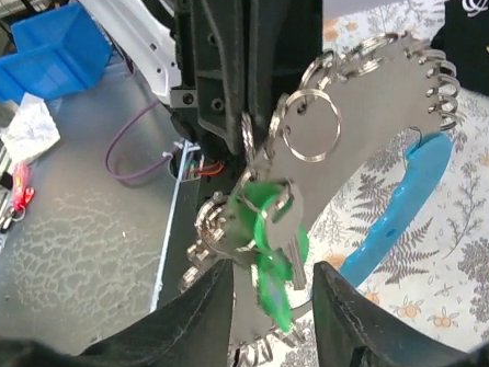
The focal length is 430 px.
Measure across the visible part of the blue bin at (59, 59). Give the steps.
Actual size: about 17.8 cm
Edge pixels: (33, 17), (59, 96)
Size in the image = sqrt((59 - 33)^2 + (96 - 17)^2) = 83 px
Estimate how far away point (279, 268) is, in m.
0.156
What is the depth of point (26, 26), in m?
0.910
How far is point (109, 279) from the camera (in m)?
0.622
